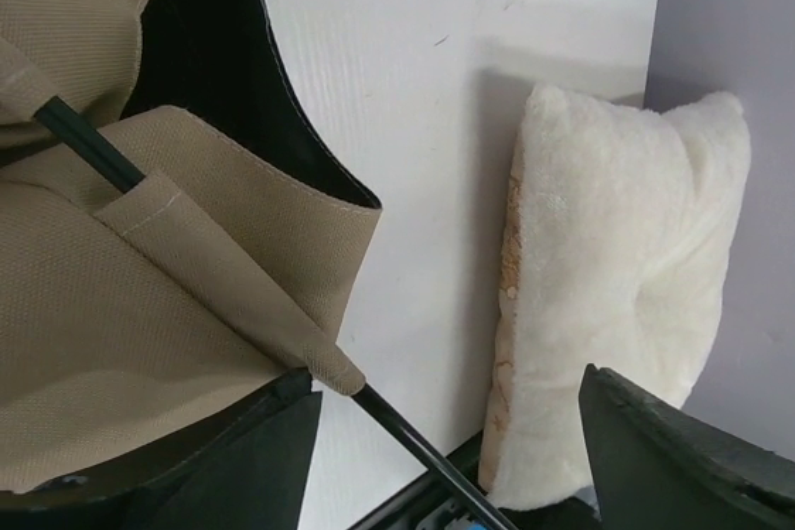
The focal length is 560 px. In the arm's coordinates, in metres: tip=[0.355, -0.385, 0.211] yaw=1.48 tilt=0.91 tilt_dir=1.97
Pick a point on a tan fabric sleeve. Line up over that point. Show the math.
Tan fabric sleeve: at (214, 267)
Spot straight below the gripper: (152, 221)
Error right in the picture ≈ -0.034 m (measured parallel to the ground, though from here the point appears right of the landing spot)
Error up in the picture ≈ 0.028 m (measured parallel to the ground, though from here the point appears below the landing spot)
Picture right, in the arm's axes = (cos(yaw), sin(yaw)) = (cos(1.48), sin(1.48)) = (0.091, 0.996)
Picture up, in the arm's axes = (-sin(yaw), cos(yaw)) = (-0.996, 0.091)
Move = error right · picture right + error up · picture up = -0.034 · (0.091, 0.996) + 0.028 · (-0.996, 0.091) = (-0.031, -0.031) m
Goal = tip + move = (0.355, -0.385) + (-0.031, -0.031) = (0.324, -0.416) m
Distance to move = √((-0.031)² + (-0.031)²) = 0.044 m
Lined up to begin with (within 0.02 m)? 0.044 ≥ 0.02, so no
